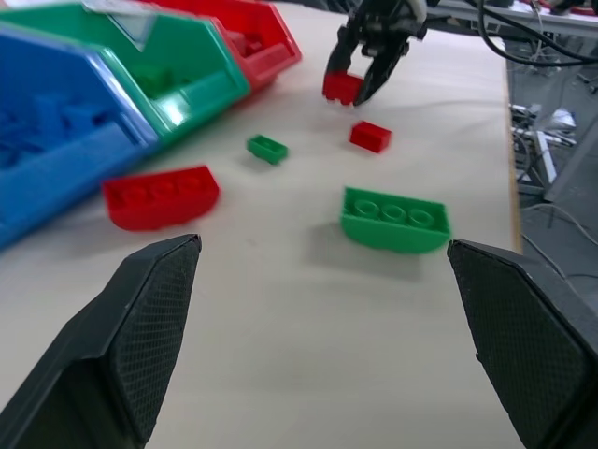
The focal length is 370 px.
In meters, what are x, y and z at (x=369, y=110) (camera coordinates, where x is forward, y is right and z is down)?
(0.378, 0.073, -0.119)

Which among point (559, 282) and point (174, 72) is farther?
point (174, 72)

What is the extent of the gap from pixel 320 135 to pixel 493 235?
0.166 metres

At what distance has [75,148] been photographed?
20.1cm

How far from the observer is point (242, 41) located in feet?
1.078

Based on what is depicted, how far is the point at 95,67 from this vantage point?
21.8 cm

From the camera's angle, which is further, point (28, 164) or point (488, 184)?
point (488, 184)

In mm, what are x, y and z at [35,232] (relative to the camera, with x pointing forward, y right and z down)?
(210, -153, 4)

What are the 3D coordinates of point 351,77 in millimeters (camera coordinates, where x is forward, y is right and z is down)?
(361, 52, -147)

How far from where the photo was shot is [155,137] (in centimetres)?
23.8

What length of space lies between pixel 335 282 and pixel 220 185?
11.4 centimetres

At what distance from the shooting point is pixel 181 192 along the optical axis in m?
0.216

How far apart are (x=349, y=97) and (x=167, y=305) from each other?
331 millimetres

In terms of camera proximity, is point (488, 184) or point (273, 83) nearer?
point (488, 184)

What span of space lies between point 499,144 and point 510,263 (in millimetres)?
317

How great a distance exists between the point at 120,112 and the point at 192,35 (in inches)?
5.05

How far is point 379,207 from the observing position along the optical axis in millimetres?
224

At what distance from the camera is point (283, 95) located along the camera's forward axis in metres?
0.396

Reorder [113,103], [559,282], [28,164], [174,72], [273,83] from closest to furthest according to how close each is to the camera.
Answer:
[559,282]
[28,164]
[113,103]
[174,72]
[273,83]

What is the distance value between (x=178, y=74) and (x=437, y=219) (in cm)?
26.2

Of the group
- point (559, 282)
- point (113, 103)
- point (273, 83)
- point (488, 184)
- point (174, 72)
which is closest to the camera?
point (559, 282)

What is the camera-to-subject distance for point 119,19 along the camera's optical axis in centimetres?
32.4

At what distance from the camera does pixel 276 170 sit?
10.99 inches
